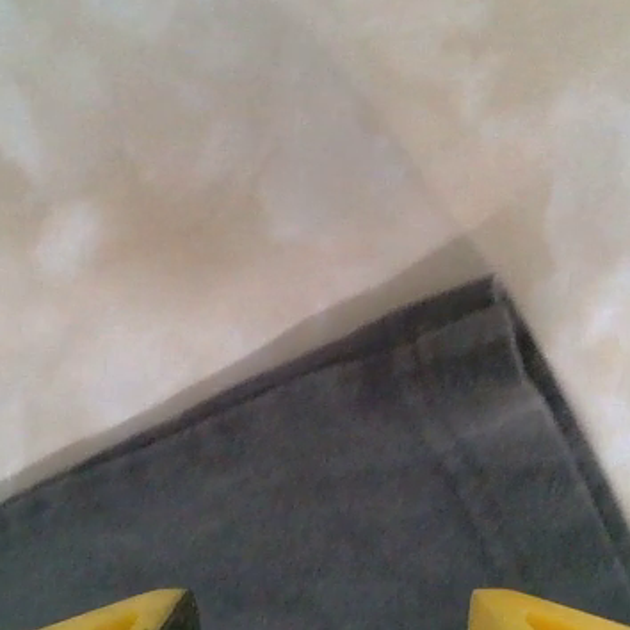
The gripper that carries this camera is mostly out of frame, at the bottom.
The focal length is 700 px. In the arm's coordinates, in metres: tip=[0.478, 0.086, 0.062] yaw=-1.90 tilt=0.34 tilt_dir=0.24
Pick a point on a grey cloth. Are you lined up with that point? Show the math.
Grey cloth: pixel (408, 468)
Where the gripper would land: (377, 491)
Gap right in the image ≈ 0.007 m
Gap up in the image ≈ 0.005 m
Image right, in the arm's axes = (cos(yaw), sin(yaw)) = (cos(-1.90), sin(-1.90)) = (-0.323, -0.946)
Image up, in the arm's axes = (-sin(yaw), cos(yaw)) = (0.946, -0.323)
Move = gap right × image right + gap up × image up = 0.007 × (-0.323, -0.946) + 0.005 × (0.946, -0.323) = (0.002, -0.008) m
New position = tip + move = (0.478, 0.086) + (0.002, -0.008) = (0.480, 0.078) m
Length of the move = √(0.002² + (-0.008)²) = 0.008 m
Lined up (within 0.02 m)? 0.008 < 0.02, so yes
